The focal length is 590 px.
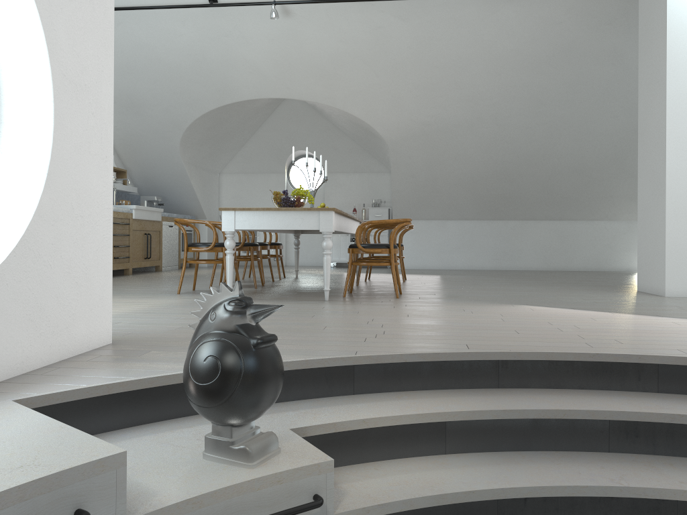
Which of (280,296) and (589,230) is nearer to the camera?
(280,296)

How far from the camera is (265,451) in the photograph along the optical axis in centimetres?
187

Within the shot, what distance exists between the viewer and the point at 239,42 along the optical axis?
8165 mm

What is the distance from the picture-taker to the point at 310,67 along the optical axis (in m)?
8.41

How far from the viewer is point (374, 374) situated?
8.85 ft

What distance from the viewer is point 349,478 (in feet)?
7.11

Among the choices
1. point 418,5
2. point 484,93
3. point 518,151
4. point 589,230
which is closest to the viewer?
point 418,5

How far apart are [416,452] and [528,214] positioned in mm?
8927

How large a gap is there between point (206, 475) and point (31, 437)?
1.60ft

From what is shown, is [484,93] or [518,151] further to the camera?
[518,151]

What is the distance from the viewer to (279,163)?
38.9 ft

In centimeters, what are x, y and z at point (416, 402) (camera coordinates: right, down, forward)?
(32, 70, 256)

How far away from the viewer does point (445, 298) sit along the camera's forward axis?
17.6 ft

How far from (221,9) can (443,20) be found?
2.89 meters

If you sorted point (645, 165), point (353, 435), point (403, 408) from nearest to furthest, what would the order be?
point (353, 435) → point (403, 408) → point (645, 165)

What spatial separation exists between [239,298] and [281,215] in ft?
10.7

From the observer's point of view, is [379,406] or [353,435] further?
[379,406]

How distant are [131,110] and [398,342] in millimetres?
7658

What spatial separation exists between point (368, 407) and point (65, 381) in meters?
1.17

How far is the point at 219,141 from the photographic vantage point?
10721 millimetres

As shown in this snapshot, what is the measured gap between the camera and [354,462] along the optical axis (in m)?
2.30

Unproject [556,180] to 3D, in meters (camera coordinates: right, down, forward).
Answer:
(3.55, -0.98, 9.92)

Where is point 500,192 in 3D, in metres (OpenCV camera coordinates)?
(2.71, -0.82, 10.25)
